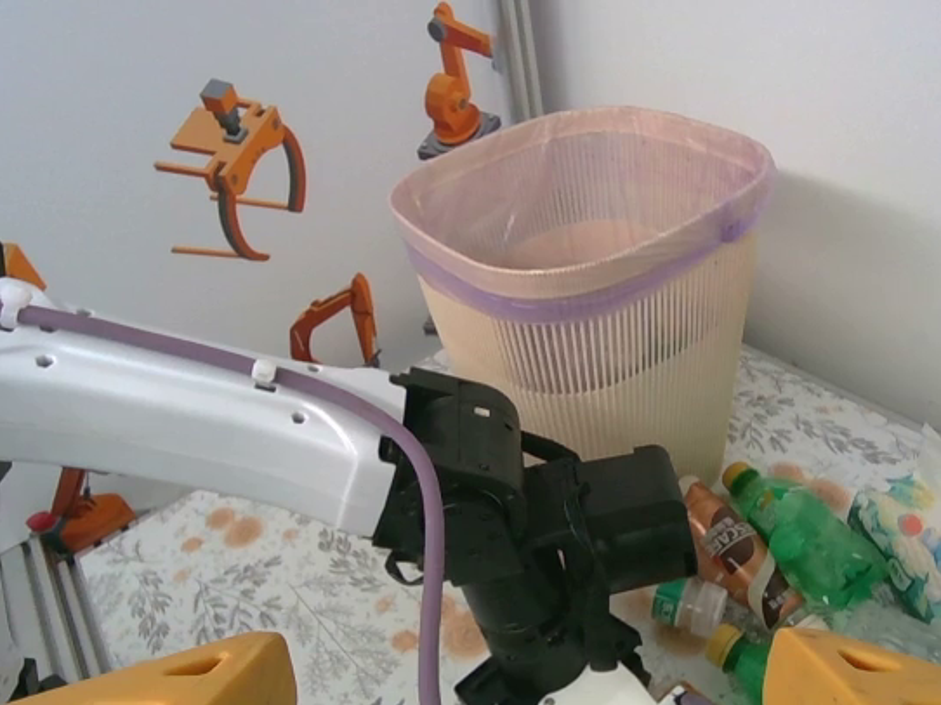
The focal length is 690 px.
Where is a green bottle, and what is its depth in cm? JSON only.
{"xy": [827, 560], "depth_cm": 51.3}
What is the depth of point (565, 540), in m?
0.322
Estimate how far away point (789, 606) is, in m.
0.506
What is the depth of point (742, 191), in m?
0.437
